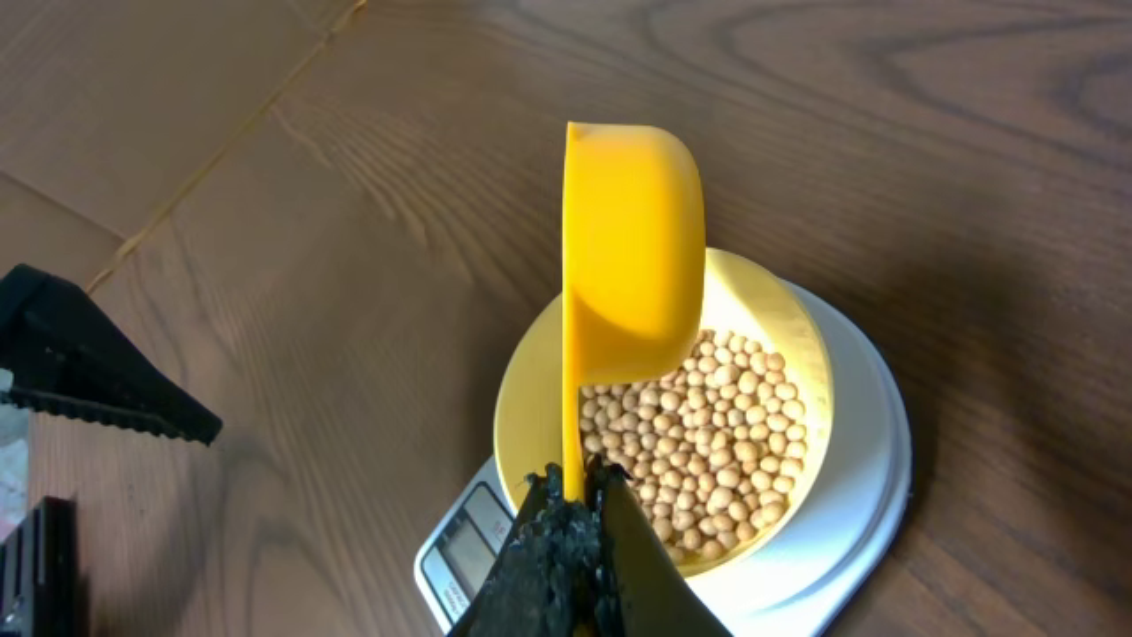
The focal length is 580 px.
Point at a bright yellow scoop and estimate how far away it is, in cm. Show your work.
Position in the image: (630, 186)
Endpoints: (563, 311), (699, 311)
Apparent size = 699 - 563 = 136 px
Real size ≈ 2.6 cm
Distance = focal length × real size / apparent size = 580 × 2.6 / 136 = 11.1 cm
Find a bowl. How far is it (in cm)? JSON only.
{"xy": [752, 308], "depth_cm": 20.6}
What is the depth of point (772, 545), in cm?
19.2
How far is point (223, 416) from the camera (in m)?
0.464
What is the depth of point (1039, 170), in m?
0.247
